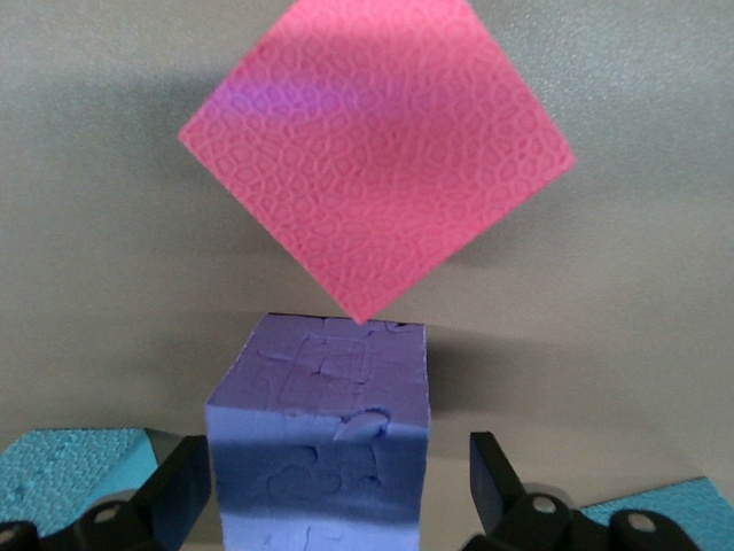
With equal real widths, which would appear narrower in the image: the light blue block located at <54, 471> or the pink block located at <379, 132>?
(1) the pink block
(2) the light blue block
(2)
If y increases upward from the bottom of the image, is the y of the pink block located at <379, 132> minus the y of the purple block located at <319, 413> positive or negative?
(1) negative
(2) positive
(2)
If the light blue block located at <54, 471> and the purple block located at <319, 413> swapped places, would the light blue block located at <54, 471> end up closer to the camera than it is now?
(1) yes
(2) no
(1)
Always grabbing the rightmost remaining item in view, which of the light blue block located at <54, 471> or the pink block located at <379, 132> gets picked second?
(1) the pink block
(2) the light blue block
(2)
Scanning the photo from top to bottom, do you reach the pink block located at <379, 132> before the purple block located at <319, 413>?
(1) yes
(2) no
(1)
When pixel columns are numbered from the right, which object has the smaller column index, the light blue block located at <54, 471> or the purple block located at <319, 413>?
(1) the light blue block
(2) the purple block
(2)
